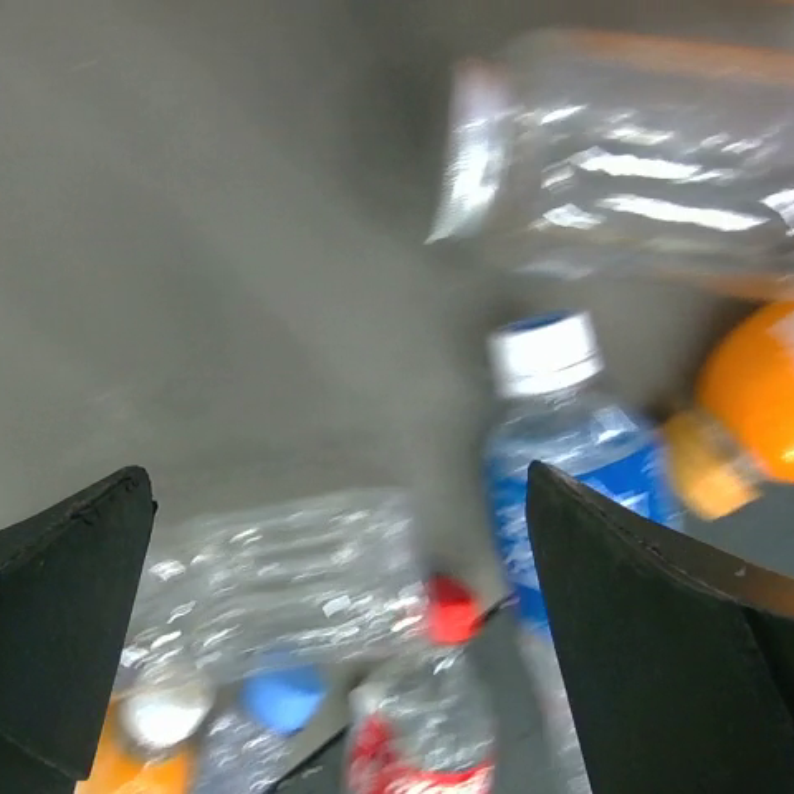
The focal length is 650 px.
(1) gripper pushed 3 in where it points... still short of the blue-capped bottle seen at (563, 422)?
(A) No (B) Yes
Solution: A
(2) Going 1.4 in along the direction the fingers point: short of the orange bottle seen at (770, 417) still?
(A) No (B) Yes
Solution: B
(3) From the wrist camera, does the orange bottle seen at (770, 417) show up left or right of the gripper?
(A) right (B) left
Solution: A
